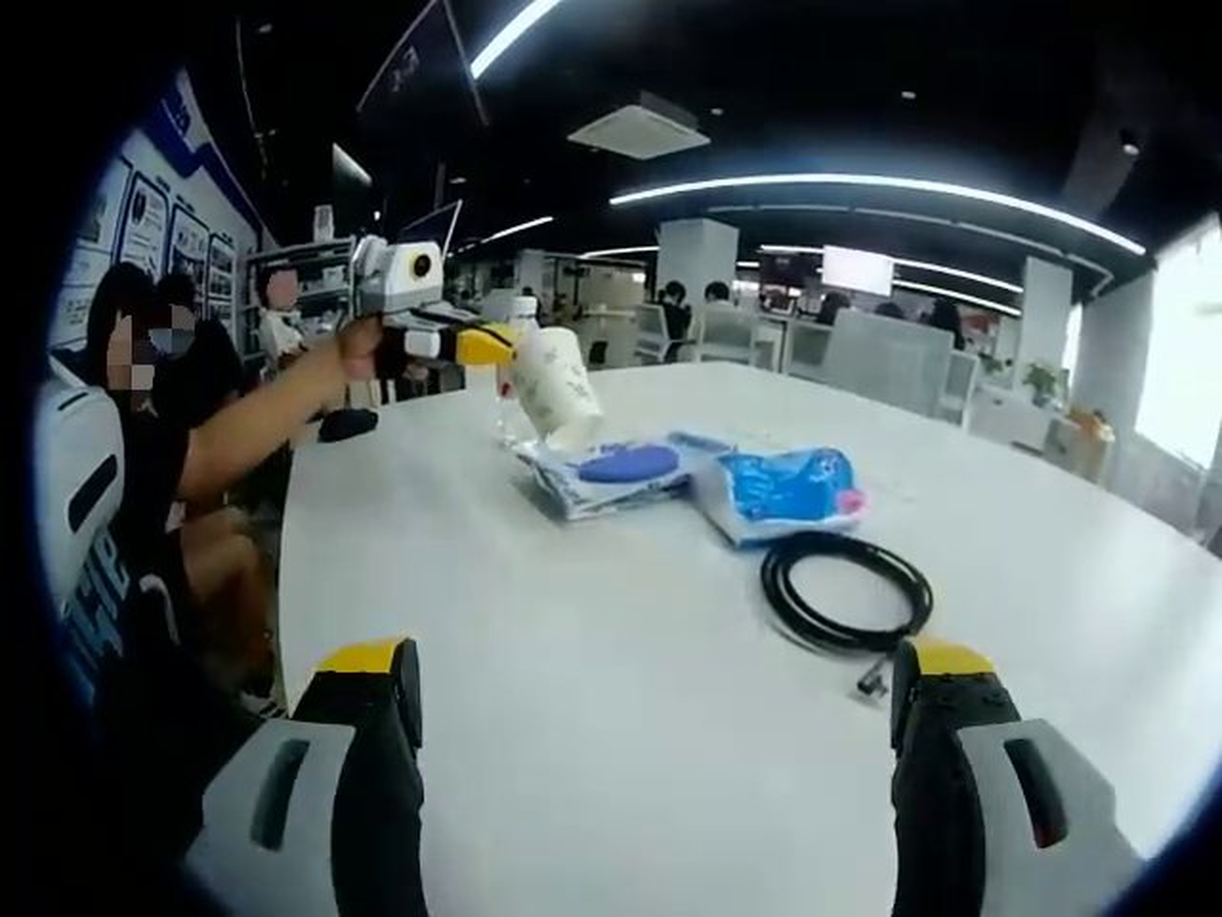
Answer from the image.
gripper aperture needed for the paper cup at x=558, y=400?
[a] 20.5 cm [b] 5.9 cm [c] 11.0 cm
b
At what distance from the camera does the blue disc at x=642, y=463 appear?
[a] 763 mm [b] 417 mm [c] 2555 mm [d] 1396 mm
b
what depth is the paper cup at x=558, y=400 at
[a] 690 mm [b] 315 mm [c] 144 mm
b
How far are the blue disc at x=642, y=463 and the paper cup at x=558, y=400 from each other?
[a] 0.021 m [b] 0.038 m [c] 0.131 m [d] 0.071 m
c
